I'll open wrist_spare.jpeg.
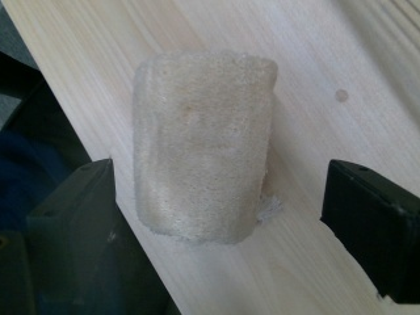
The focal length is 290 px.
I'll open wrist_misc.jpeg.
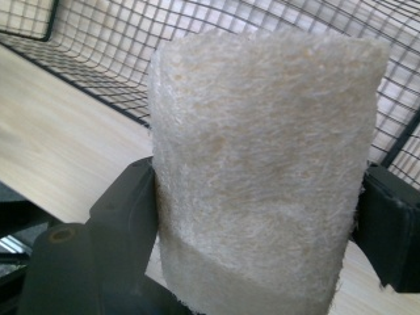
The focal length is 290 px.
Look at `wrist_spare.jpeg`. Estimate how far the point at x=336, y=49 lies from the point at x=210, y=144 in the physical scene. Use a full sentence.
The segment joining the point at x=210, y=144 and the point at x=336, y=49 has a length of 0.088 metres.
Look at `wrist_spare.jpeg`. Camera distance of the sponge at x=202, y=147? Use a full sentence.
The picture puts the sponge at x=202, y=147 at a depth of 0.112 metres.
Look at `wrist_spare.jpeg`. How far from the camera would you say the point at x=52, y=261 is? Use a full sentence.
In camera coordinates, the point at x=52, y=261 has a depth of 0.063 metres.
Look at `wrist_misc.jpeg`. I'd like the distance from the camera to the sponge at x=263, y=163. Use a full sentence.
The sponge at x=263, y=163 sits 0.065 metres from the camera.
